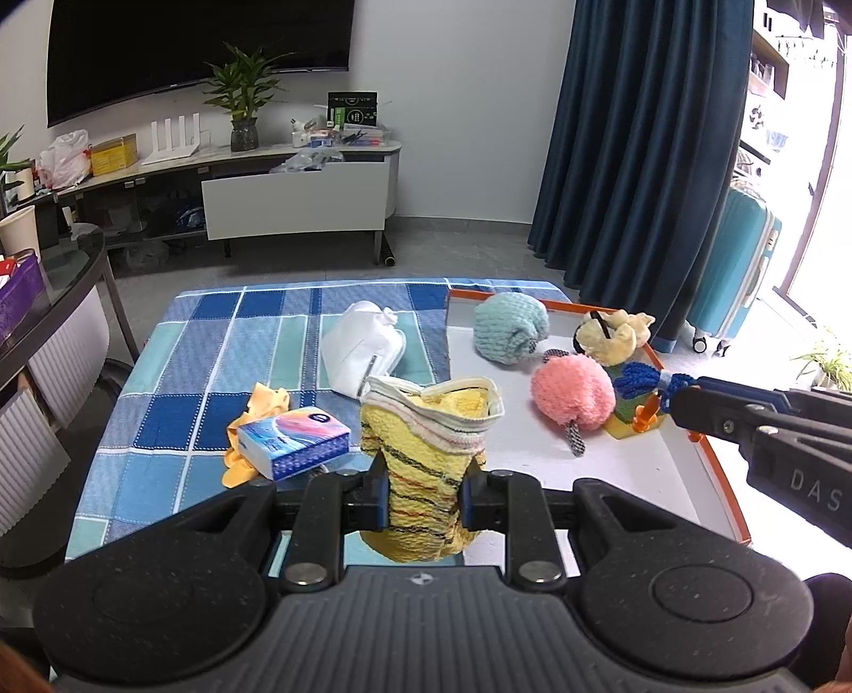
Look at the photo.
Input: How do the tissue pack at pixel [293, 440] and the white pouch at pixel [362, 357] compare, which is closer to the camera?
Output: Of the tissue pack at pixel [293, 440] and the white pouch at pixel [362, 357], the one in front from the camera's view is the tissue pack.
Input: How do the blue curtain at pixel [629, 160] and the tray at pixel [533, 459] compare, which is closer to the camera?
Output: Of the blue curtain at pixel [629, 160] and the tray at pixel [533, 459], the one in front from the camera's view is the tray.
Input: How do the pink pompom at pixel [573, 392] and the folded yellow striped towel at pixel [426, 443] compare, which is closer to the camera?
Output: Of the pink pompom at pixel [573, 392] and the folded yellow striped towel at pixel [426, 443], the one in front from the camera's view is the folded yellow striped towel.
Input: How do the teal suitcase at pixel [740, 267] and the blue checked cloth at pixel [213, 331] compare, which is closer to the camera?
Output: Of the teal suitcase at pixel [740, 267] and the blue checked cloth at pixel [213, 331], the one in front from the camera's view is the blue checked cloth.
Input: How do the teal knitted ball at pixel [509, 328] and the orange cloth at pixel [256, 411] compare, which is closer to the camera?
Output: Of the teal knitted ball at pixel [509, 328] and the orange cloth at pixel [256, 411], the one in front from the camera's view is the orange cloth.
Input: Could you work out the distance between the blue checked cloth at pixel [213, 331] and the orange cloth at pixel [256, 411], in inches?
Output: Going straight from the blue checked cloth at pixel [213, 331] to the orange cloth at pixel [256, 411] covers 7.1 in.
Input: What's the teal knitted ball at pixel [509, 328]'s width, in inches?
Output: For the teal knitted ball at pixel [509, 328], the width is 3.1 in.
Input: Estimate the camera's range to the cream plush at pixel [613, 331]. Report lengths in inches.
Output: The cream plush at pixel [613, 331] sits 15.9 in from the camera.
